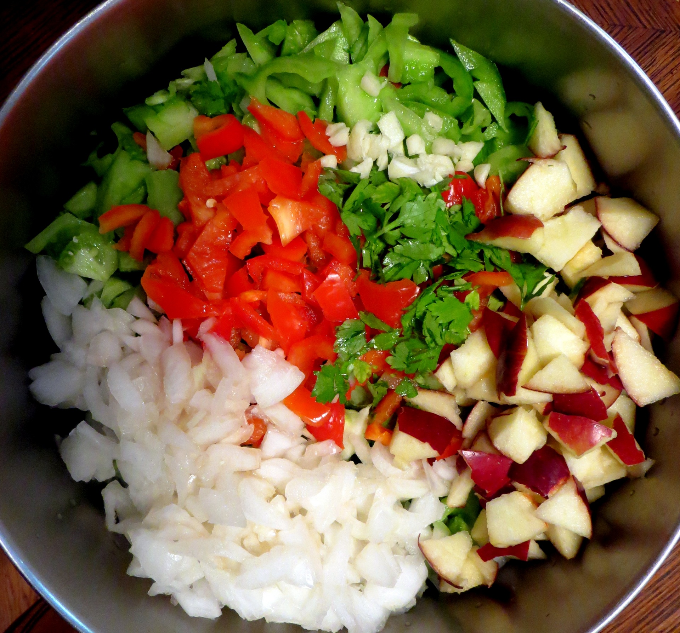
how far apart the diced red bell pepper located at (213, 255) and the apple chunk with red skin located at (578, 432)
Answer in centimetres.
13.8
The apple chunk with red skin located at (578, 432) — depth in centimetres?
24.9
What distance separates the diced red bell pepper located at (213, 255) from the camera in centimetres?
26.0
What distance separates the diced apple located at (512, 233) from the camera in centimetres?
25.8
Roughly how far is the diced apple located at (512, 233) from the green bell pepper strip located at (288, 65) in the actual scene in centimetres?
9.8
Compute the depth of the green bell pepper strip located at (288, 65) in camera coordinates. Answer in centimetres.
26.1
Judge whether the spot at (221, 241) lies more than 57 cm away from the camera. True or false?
false
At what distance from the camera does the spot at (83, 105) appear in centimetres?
26.7
